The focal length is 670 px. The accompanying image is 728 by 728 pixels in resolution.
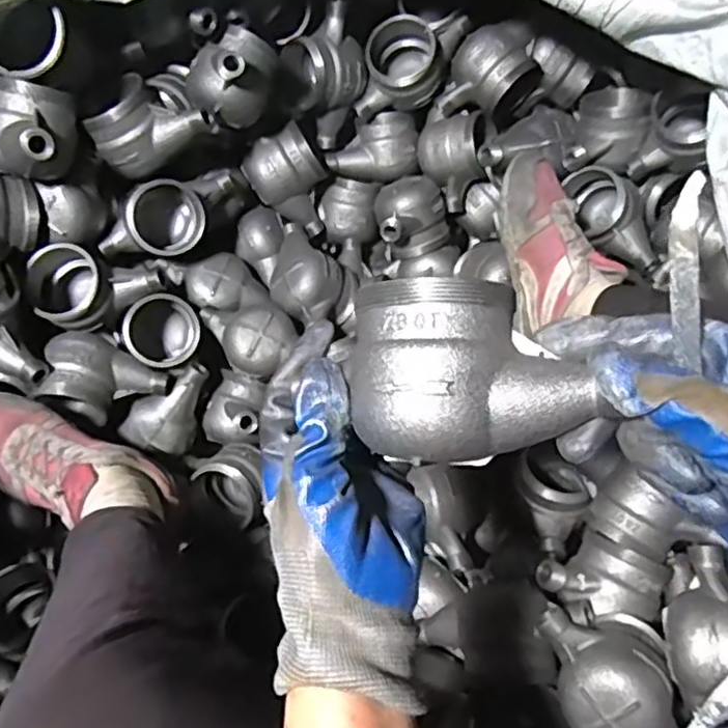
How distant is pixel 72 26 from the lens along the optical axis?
600mm

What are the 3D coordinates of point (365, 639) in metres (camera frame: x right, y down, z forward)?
(0.001, 0.119, 0.289)

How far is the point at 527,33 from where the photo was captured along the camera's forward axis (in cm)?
76.5

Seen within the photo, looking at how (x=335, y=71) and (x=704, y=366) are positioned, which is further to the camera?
(x=335, y=71)

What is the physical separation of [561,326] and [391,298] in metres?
0.08

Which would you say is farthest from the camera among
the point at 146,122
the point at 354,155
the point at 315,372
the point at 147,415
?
the point at 354,155

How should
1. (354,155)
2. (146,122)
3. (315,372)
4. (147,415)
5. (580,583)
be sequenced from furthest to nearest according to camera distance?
(354,155) > (147,415) > (146,122) > (580,583) > (315,372)

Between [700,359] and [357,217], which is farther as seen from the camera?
[357,217]

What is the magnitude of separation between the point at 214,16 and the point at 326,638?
0.59m

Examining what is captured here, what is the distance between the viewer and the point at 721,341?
0.911 feet

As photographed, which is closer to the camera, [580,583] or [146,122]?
[580,583]

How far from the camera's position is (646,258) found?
73.7 centimetres

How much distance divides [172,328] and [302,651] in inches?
22.19

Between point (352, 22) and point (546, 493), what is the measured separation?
56.4 cm

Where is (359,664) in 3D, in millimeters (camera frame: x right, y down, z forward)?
(-2, 126, 281)

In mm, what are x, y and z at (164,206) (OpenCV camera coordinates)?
(-228, -180, 765)

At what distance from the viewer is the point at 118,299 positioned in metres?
0.70

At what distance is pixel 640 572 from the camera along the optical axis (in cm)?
57.3

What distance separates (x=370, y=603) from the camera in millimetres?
294

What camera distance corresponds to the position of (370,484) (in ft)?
1.09

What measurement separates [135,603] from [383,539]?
177 mm

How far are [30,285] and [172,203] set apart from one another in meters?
0.18

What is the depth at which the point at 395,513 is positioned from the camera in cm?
33.0
